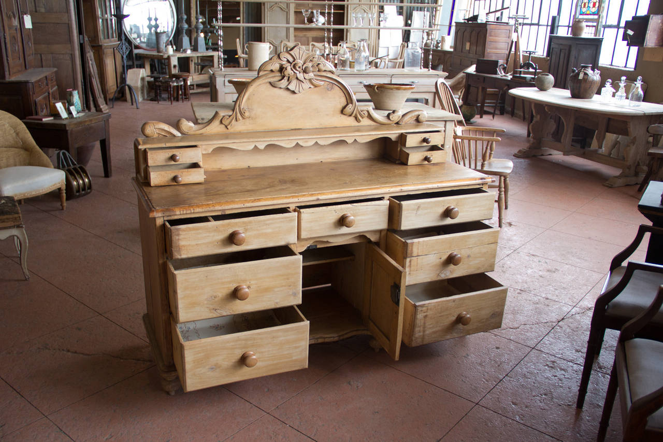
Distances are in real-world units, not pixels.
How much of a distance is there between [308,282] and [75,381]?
1.16 m

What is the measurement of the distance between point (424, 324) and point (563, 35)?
24.1 ft

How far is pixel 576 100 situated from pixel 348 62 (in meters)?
2.47

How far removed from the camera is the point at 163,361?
2174 mm

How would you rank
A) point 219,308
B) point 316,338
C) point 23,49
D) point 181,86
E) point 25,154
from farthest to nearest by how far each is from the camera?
point 181,86, point 23,49, point 25,154, point 316,338, point 219,308

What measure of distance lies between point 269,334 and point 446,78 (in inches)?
385

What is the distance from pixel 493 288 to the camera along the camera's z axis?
2377 mm

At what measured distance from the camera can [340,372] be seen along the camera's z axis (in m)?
2.36

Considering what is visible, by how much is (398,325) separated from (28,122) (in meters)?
3.77

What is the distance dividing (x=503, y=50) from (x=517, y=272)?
701cm

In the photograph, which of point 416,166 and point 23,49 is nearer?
point 416,166

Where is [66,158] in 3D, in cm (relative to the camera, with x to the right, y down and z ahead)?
(-232, -55, 479)

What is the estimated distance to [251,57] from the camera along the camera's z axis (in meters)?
4.09

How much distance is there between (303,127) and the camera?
94.6 inches

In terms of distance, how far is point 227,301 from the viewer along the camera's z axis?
1967mm

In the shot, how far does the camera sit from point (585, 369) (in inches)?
82.6

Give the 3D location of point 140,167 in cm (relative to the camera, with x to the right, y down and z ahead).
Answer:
(-77, -22, 221)

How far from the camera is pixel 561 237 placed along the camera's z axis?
400 cm

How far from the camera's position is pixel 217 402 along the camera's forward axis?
2.15 m

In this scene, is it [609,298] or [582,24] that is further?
[582,24]

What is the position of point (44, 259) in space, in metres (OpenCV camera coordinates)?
(-1.78, 0.24, 3.39)

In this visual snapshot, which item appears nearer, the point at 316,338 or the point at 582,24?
the point at 316,338

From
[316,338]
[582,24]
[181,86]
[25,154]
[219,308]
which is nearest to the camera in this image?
[219,308]
